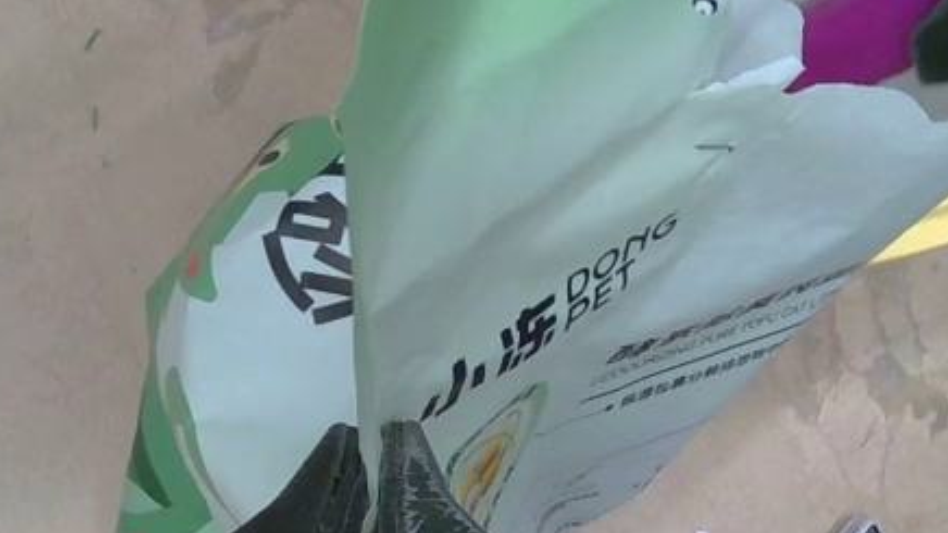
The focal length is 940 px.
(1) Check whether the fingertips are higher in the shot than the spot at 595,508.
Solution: yes
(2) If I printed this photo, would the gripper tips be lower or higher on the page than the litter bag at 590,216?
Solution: lower
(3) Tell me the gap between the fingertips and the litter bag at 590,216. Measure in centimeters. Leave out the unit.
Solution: 5.3
